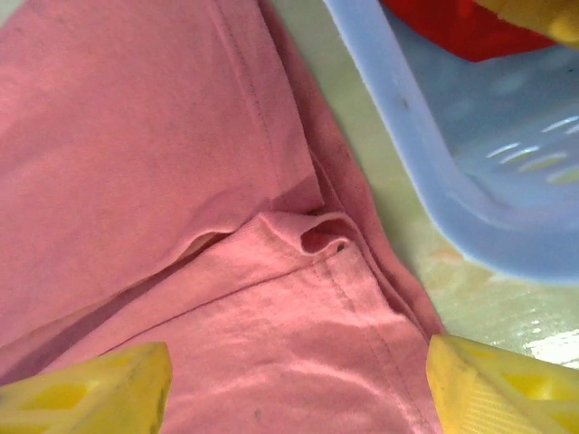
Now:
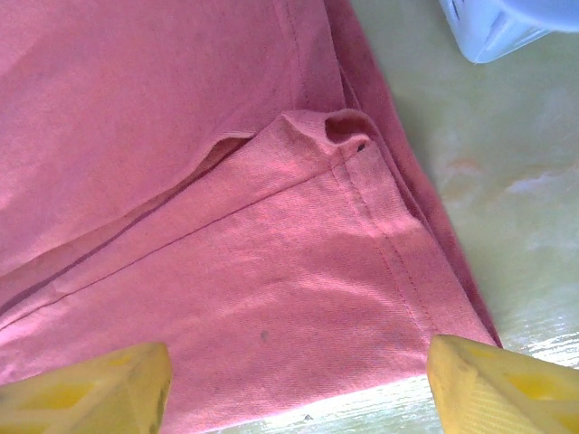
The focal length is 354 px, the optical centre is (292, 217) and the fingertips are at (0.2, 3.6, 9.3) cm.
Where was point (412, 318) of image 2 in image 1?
[402, 409]
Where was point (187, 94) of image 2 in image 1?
[164, 182]
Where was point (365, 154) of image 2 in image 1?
[345, 255]
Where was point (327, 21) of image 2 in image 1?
[298, 119]
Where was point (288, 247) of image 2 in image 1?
[275, 331]
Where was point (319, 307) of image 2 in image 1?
[310, 390]
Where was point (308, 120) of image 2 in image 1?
[284, 227]
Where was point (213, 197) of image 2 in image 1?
[196, 284]
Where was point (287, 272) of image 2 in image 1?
[276, 355]
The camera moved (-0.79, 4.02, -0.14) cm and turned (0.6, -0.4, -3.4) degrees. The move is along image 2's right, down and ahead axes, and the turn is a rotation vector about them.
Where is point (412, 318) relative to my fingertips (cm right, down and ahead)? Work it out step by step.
Same point in image 1: (402, 409)
Lens distortion: small
Without the rotation = (402, 409) rotated by (-0.6, 0.4, 3.4) degrees = (394, 421)
Parallax in y = 421 − 318 = 103 px
Pixels from centre = 421 − 217 = 204 px
Depth = (focal length × move down − pixels from centre × move ahead) ÷ parallax = (354 × 4.02 − 204 × (-0.14)) ÷ 103 = (1423.08 − (-28.56)) ÷ 103 = 1451.64 ÷ 103 = 14.1 cm
Right of the camera = (x − centre x) × depth ÷ focal length = (412 − 292) × 14.1 ÷ 354 = 4.8 cm
Down from the camera = (y − centre y) × depth ÷ focal length = (318 − 217) × 14.1 ÷ 354 = 4.0 cm
Offset = (right, down, depth) − fingertips = (4.8, 4.0, 14.1) − (0.2, 3.6, 9.3) = (4.6, 0.4, 4.8) cm
Would the fingertips close on that exact spot? no
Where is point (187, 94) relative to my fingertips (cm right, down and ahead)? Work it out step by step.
Same point in image 1: (164, 182)
Lens distortion: small
Without the rotation = (164, 182) rotated by (-0.6, 0.4, 3.4) degrees = (169, 178)
Parallax in y = 178 − 94 = 84 px
Pixels from centre = 178 − 217 = -39 px
Depth = (focal length × move down − pixels from centre × move ahead) ÷ parallax = (354 × 4.02 − (-39) × (-0.14)) ÷ 84 = (1423.08 − 5.46) ÷ 84 = 1417.62 ÷ 84 = 16.9 cm
Right of the camera = (x − centre x) × depth ÷ focal length = (187 − 292) × 16.9 ÷ 354 = -5.0 cm
Down from the camera = (y − centre y) × depth ÷ focal length = (94 − 217) × 16.9 ÷ 354 = -5.9 cm
Offset = (right, down, depth) − fingertips = (-5.0, -5.9, 16.9) − (0.2, 3.6, 9.3) = (-5.2, -9.5, 7.6) cm
Would the fingertips close on that exact spot? no
